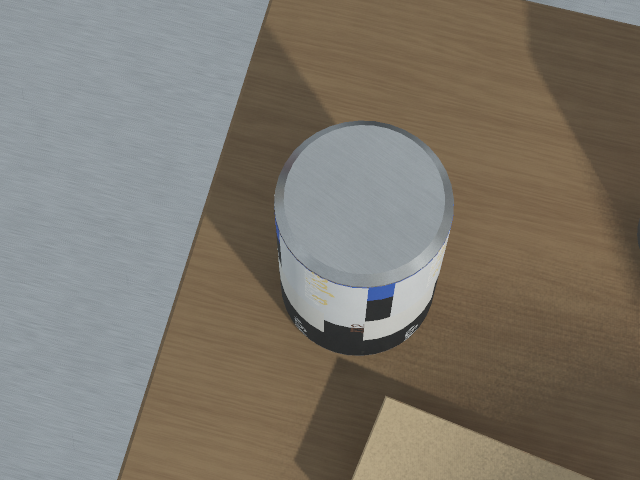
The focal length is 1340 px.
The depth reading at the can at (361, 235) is 54 cm.
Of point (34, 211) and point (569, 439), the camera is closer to point (569, 439).
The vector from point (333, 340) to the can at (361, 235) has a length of 9 cm.
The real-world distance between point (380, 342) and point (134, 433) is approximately 12 cm.
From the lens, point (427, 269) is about 55 cm away.
